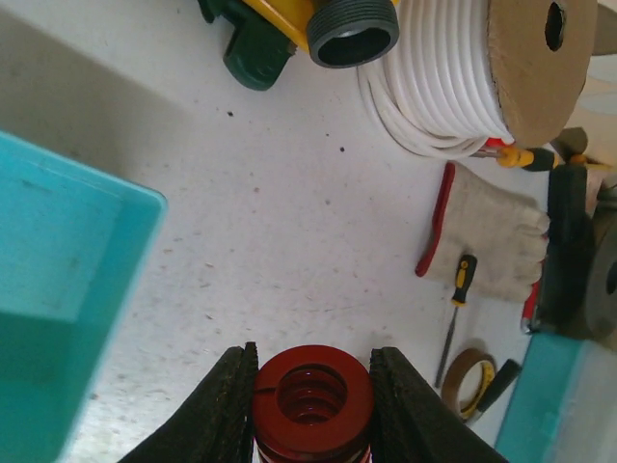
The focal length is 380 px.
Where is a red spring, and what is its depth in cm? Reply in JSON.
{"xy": [313, 390], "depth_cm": 9.4}
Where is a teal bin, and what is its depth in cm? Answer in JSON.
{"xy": [80, 227], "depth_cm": 23.0}
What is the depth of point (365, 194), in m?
0.357
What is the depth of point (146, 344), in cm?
26.8
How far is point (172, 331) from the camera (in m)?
0.277
